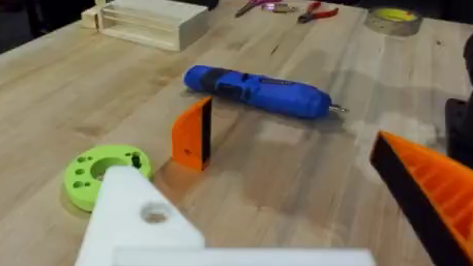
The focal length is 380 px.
Give me the width of the blue screwdriver @ x=284, y=96, please. (Unit: millimetres)
43
The blue screwdriver @ x=284, y=96, length end to end? (Unit: millimetres)
228
Work out how far the blue screwdriver @ x=284, y=96 is from the camera's viewpoint. (Unit: millimetres)
488
